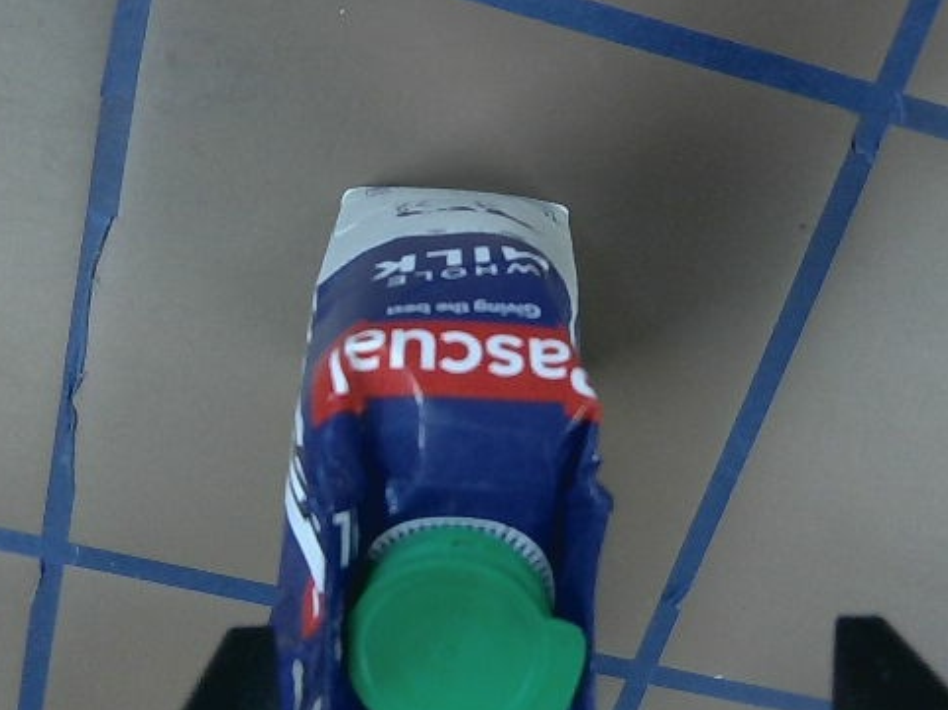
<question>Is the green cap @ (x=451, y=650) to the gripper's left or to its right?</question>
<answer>The green cap @ (x=451, y=650)? left.</answer>
